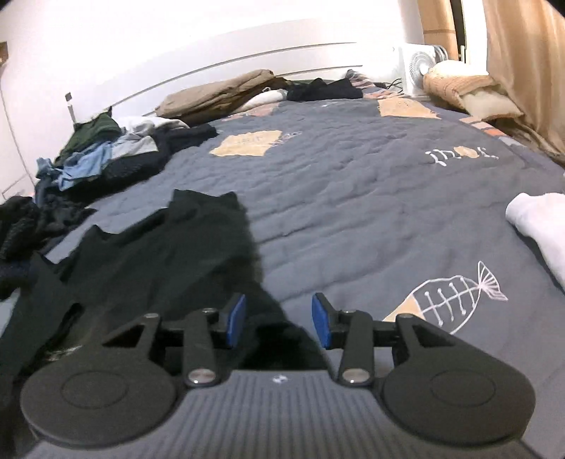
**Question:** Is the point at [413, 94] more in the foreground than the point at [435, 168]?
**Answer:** No

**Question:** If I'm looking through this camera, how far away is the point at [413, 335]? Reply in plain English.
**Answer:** The camera sees the point at [413, 335] at a depth of 2.9 inches.

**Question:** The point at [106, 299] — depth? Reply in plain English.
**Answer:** Seen from the camera, the point at [106, 299] lies at a depth of 10.8 inches.

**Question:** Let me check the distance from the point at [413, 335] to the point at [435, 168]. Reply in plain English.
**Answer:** A straight line from the point at [413, 335] to the point at [435, 168] would be 15.5 inches long.

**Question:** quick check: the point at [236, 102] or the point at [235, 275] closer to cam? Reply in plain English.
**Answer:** Of the point at [236, 102] and the point at [235, 275], the lower depth value goes to the point at [235, 275].

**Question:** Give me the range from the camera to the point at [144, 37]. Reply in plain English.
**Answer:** The camera is separated from the point at [144, 37] by 46.2 inches.

